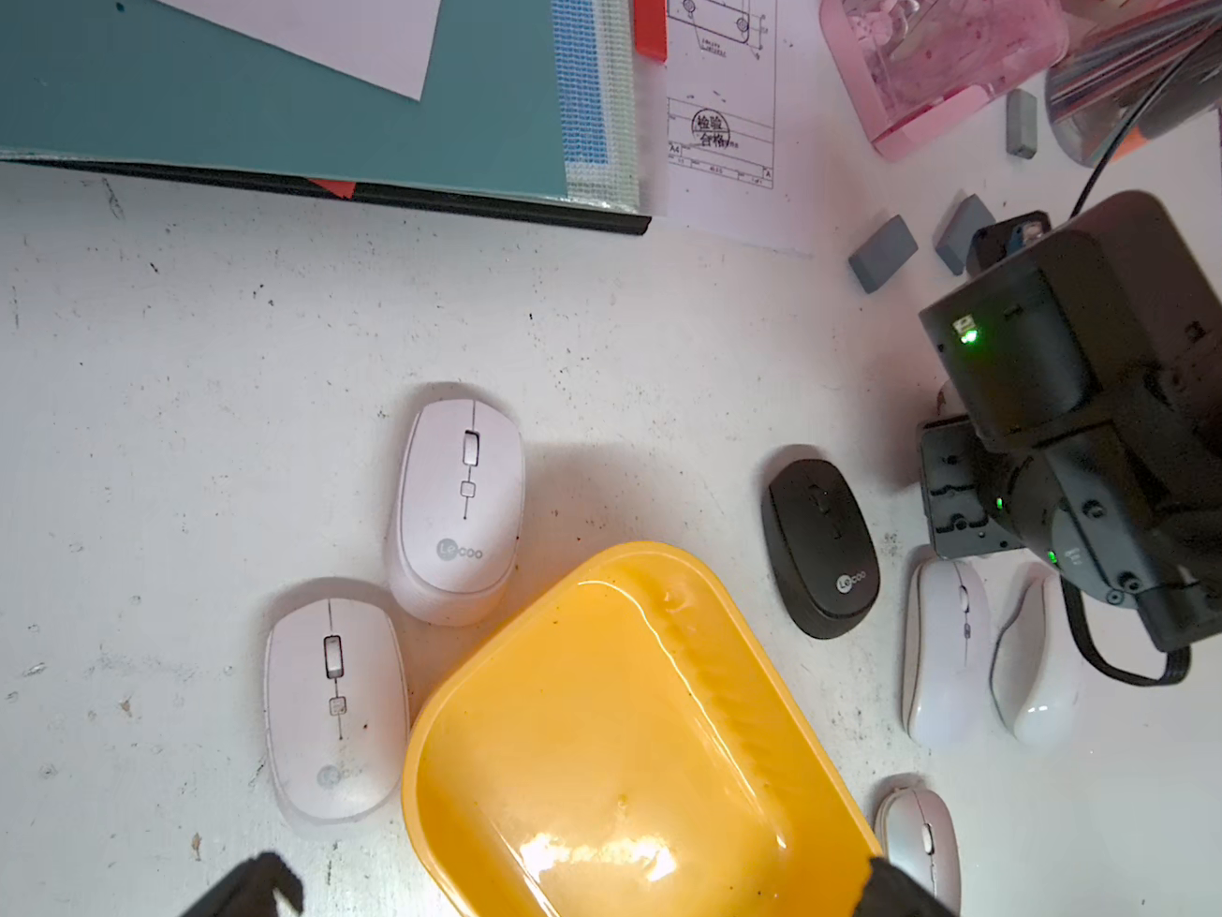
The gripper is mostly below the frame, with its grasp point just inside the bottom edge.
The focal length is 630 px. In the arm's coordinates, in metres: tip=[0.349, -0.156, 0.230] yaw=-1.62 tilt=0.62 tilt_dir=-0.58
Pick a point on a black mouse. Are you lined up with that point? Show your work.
Black mouse: at (820, 544)
Spot straight below the gripper: (424, 710)
Offset right in the picture ≈ 0.224 m
Offset up in the picture ≈ 0.066 m
Picture right, in the arm's axes = (cos(yaw), sin(yaw)) = (cos(-1.62), sin(-1.62)) = (-0.049, -0.999)
Picture up, in the arm's axes = (-sin(yaw), cos(yaw)) = (0.999, -0.049)
Move = offset right × picture right + offset up × picture up = 0.224 × (-0.049, -0.999) + 0.066 × (0.999, -0.049) = (0.055, -0.227) m
Goal = tip + move = (0.349, -0.156) + (0.055, -0.227) = (0.404, -0.383) m
Distance to move = √(0.055² + (-0.227)²) = 0.234 m
Lined up (within 0.02 m)? 0.234 ≥ 0.02, so no
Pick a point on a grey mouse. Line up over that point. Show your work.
Grey mouse: at (914, 825)
Spot straight below the gripper: (424, 710)
Offset right in the picture ≈ 0.304 m
Offset up in the picture ≈ -0.094 m
Picture right, in the arm's axes = (cos(yaw), sin(yaw)) = (cos(-1.62), sin(-1.62)) = (-0.049, -0.999)
Picture up, in the arm's axes = (-sin(yaw), cos(yaw)) = (0.999, -0.049)
Move = offset right × picture right + offset up × picture up = 0.304 × (-0.049, -0.999) + (-0.094) × (0.999, -0.049) = (-0.109, -0.299) m
Goal = tip + move = (0.349, -0.156) + (-0.109, -0.299) = (0.240, -0.455) m
Distance to move = √((-0.109)² + (-0.299)²) = 0.318 m
Lined up before the move (within 0.02 m)? 0.318 ≥ 0.02, so no
